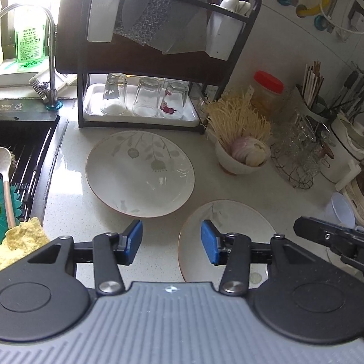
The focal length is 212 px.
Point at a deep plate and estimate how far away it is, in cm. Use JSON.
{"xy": [140, 174], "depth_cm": 38.2}
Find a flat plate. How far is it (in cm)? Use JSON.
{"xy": [229, 224], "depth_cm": 34.8}
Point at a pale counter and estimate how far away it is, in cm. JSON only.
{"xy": [279, 193], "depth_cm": 46.1}
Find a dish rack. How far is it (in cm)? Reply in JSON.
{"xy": [138, 125], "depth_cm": 45.2}
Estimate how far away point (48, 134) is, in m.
0.40
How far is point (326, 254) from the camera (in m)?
0.38
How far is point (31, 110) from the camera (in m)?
0.41
